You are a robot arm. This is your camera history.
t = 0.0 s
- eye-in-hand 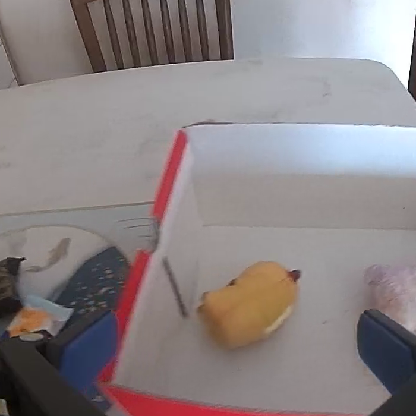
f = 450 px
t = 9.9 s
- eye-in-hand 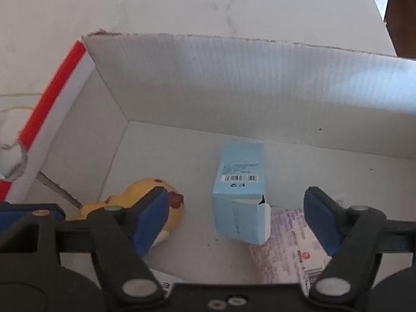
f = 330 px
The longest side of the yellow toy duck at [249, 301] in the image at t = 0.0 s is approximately 7.9 cm.
